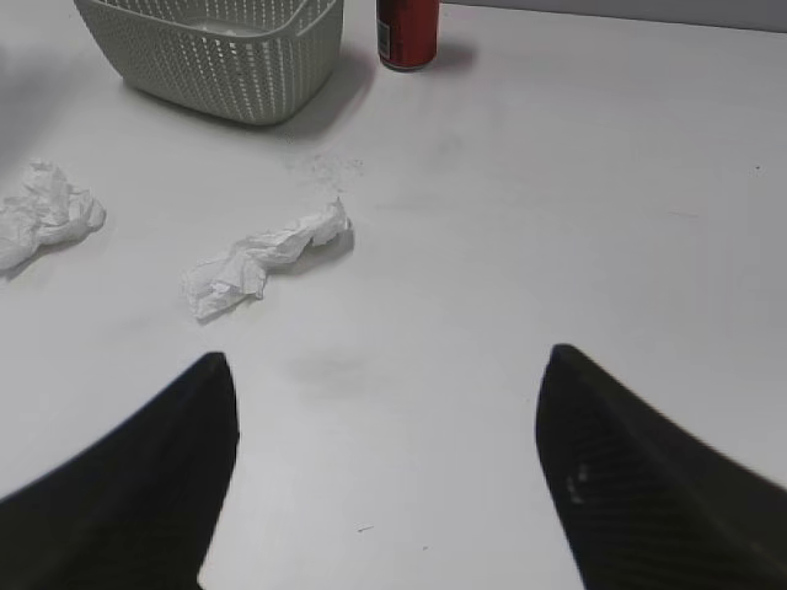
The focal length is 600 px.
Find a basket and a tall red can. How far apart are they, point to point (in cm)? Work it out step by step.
Basket: at (239, 60), depth ~ 44.1 cm
Tall red can: at (406, 21), depth ~ 51.7 cm
Difference across the image ~ 13.7 cm
Depth difference = 51.7 - 44.1 = 7.6 cm
Straight-line distance = sqrt(difference across the image**2 + depth difference**2) = sqrt(13.7**2 + 7.6**2) = 15.7 cm
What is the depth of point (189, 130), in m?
0.503
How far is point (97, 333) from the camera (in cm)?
37.8
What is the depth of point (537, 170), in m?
0.468
